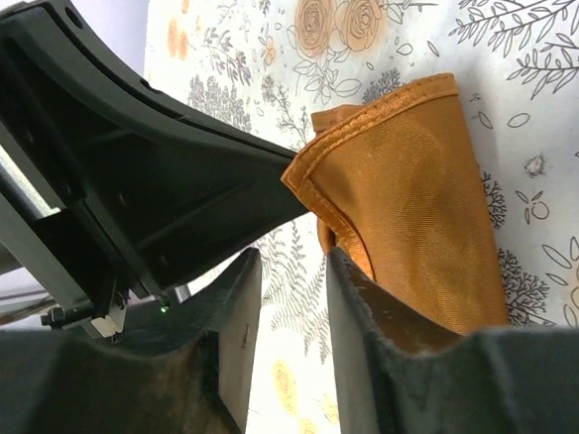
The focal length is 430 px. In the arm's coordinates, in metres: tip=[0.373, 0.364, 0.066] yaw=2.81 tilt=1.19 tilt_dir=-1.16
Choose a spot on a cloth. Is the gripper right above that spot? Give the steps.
Cloth: pixel (386, 178)
Where the gripper would land: (368, 242)
Error right in the picture: about 0.011 m
Error up in the picture: about 0.025 m
Picture right, in the arm's axes = (cos(yaw), sin(yaw)) = (cos(2.81), sin(2.81)) = (-0.946, 0.326)
Picture up, in the arm's axes = (-sin(yaw), cos(yaw)) = (-0.326, -0.946)
Move = error right * picture right + error up * picture up = 0.011 * (-0.946, 0.326) + 0.025 * (-0.326, -0.946) = (-0.019, -0.020) m
Goal = tip + move = (0.373, 0.364) + (-0.019, -0.020) = (0.354, 0.344) m
Distance to move = sqrt((-0.019)^2 + (-0.020)^2) = 0.028 m
Lined up (within 0.02 m)? 0.028 >= 0.02, so no
